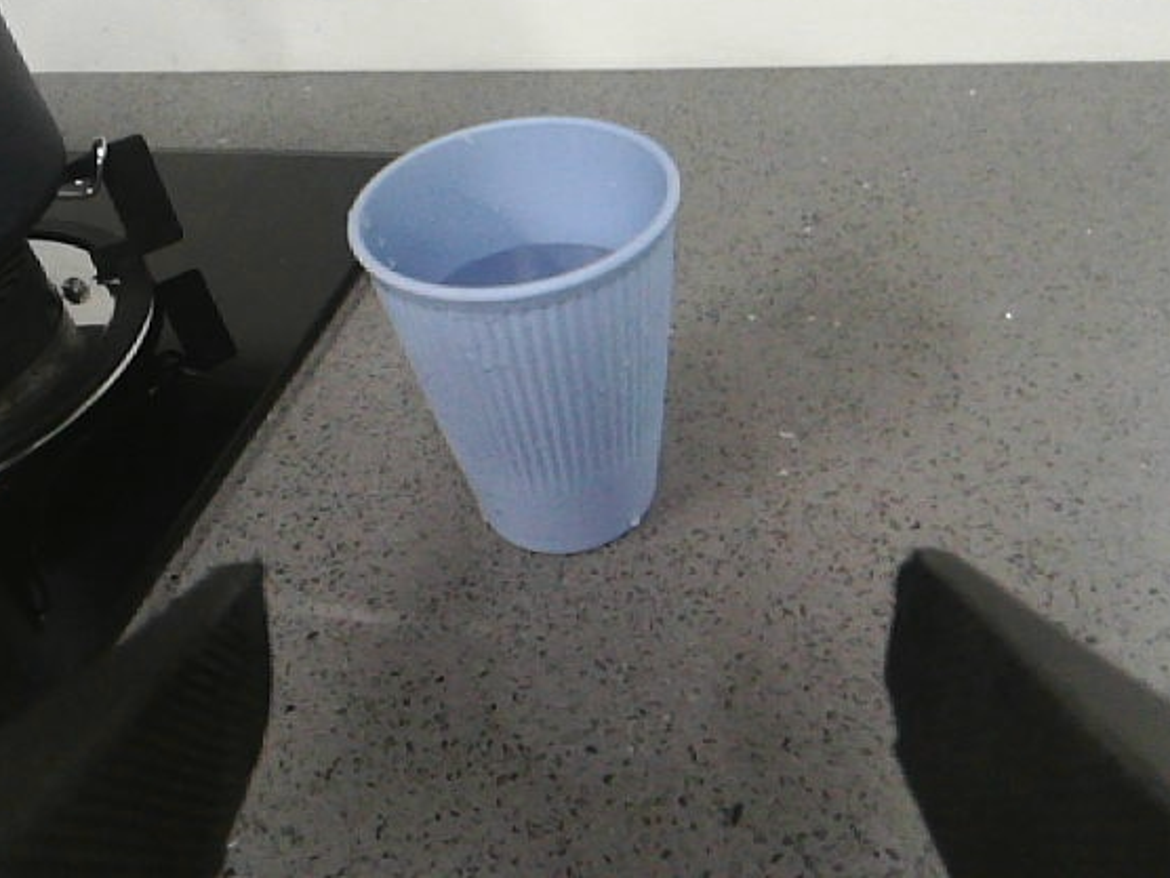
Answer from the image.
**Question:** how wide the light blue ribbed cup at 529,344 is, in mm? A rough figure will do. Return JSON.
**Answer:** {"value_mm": 70}

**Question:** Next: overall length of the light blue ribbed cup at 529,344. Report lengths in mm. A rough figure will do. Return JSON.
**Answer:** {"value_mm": 119}

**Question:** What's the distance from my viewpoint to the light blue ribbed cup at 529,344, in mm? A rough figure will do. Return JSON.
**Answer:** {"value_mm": 234}

